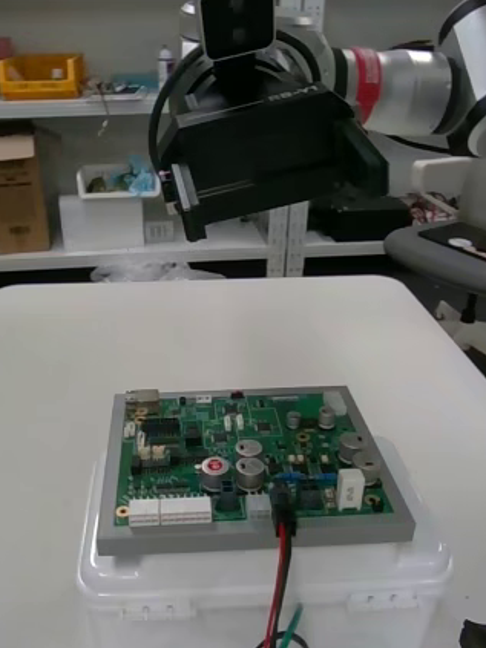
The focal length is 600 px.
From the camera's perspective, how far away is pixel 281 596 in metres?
0.345

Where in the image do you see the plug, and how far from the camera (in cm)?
(284,498), 37.4 cm

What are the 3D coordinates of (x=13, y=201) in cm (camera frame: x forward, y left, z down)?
(246.3, 94.7, -50.3)

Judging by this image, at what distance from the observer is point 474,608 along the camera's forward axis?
0.491m

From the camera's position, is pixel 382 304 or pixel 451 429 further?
pixel 382 304

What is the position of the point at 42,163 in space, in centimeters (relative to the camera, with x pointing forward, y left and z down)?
(263.2, 87.7, -70.0)

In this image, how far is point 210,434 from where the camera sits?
44.7 cm

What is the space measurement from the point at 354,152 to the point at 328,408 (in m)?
0.206

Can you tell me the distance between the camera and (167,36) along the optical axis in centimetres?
260.8

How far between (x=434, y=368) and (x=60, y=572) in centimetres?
57.2

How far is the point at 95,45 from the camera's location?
257.6 centimetres

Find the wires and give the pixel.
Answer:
[273, 622]

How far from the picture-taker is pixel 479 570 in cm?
52.9

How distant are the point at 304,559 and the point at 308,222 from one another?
260.3 centimetres

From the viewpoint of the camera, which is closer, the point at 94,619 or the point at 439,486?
the point at 94,619

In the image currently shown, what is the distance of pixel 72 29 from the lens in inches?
99.87

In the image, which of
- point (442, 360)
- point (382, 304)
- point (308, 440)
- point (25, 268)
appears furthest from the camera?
point (25, 268)

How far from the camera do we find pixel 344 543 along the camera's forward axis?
360 millimetres

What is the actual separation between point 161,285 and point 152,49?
1.890 metres
